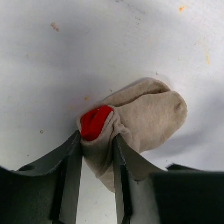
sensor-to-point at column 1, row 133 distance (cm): 12.5
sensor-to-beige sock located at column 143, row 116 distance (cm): 17.5
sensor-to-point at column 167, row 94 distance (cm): 17.7
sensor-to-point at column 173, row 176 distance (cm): 3.2
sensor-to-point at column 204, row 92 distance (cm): 22.4
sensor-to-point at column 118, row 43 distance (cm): 14.0
